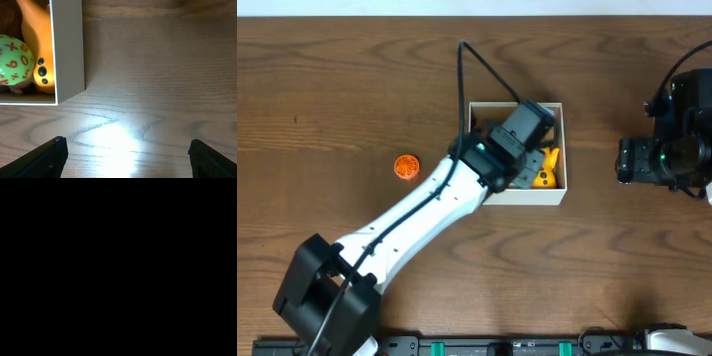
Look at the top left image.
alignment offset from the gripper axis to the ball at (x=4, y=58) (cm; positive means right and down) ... (-14.9, -2.5)
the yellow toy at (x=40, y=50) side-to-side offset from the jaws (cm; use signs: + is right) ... -12.8
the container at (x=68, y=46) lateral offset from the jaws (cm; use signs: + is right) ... -8.5
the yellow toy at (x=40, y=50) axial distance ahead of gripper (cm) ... 16.9
